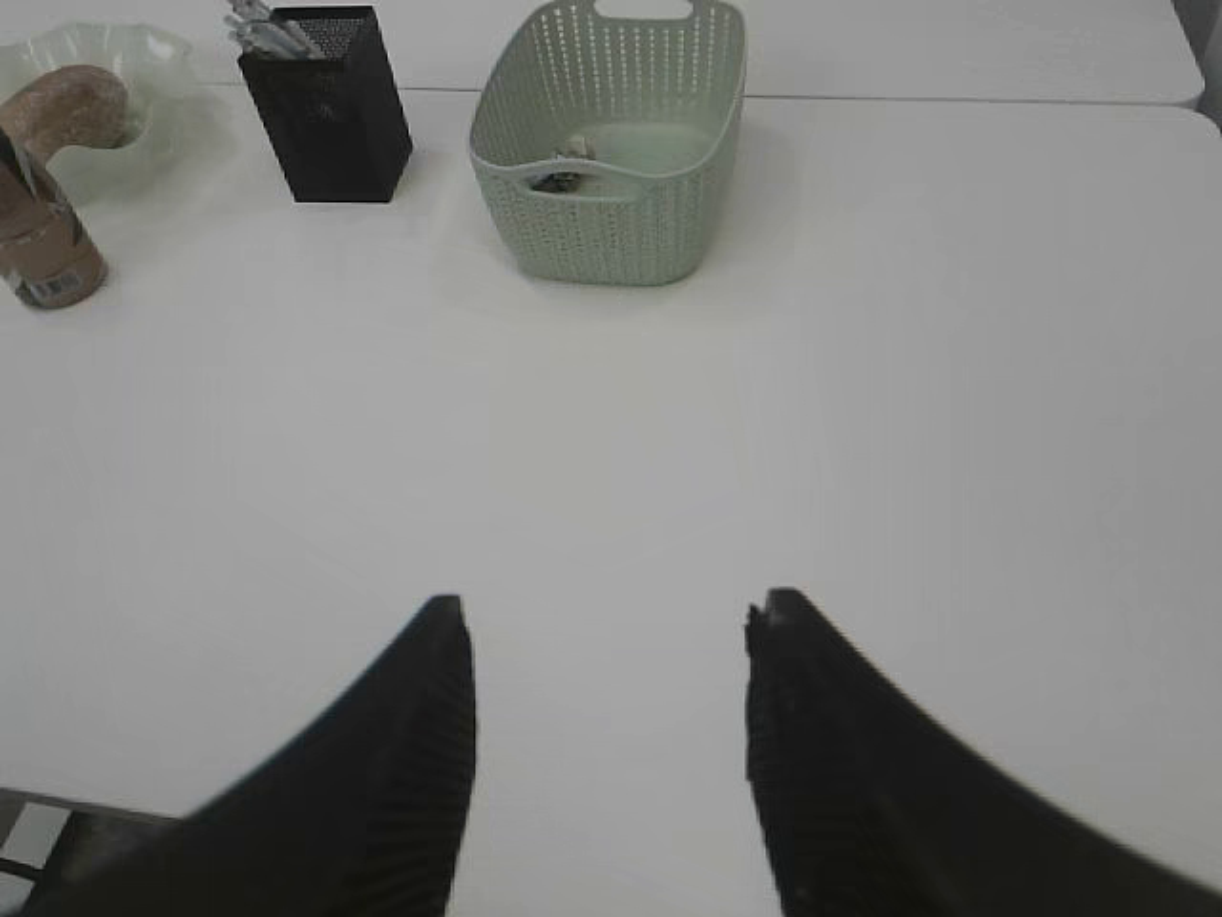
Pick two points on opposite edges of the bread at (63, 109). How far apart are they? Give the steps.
True span ≈ 5.3 cm
Opposite edges: (55, 71), (71, 143)
Apparent span = √((71 − 55)² + (143 − 71)²) = 74 px
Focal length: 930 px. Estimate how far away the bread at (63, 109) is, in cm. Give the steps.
Distance from the camera = focal length × true span / apparent span = 930 × 5.3 / 74 = 66.6 cm
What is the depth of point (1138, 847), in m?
0.360
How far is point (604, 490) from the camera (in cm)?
48.8
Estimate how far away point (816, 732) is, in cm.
8.9
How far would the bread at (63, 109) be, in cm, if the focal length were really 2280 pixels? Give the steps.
Distance from the camera = focal length × true span / apparent span = 2280 × 5.3 / 74 = 163.3 cm
